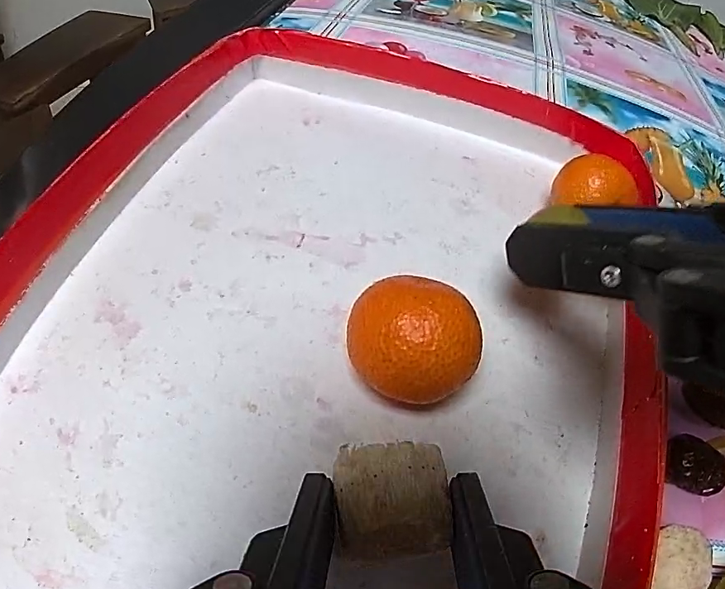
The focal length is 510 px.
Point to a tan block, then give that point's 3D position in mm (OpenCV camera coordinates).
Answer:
[389, 500], at (6, 45, 105)

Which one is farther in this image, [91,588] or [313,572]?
[91,588]

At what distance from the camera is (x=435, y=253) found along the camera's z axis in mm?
183

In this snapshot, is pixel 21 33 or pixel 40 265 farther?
pixel 21 33

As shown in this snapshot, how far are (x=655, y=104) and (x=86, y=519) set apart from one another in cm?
38.9

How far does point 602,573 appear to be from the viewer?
0.360ft

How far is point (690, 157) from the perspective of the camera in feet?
0.873

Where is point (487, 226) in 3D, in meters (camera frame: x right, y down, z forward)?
(0.048, -0.027, 0.195)

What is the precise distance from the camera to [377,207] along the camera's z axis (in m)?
0.195

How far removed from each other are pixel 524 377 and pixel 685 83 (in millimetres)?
358

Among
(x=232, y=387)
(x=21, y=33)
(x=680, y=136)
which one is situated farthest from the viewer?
(x=21, y=33)

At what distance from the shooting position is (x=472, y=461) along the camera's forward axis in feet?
0.449

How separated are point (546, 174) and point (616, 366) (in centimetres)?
10.5

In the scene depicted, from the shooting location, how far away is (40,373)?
14.1 cm

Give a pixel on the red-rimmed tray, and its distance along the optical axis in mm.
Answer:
(282, 42), 234 mm

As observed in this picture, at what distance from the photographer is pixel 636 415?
5.20 inches

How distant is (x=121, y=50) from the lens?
0.909m

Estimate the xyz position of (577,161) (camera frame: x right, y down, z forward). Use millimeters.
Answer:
(83, -54, 184)

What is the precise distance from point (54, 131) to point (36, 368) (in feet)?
0.480

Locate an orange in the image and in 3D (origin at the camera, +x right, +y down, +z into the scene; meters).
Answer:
[415,340], at (0.013, 0.011, 0.125)
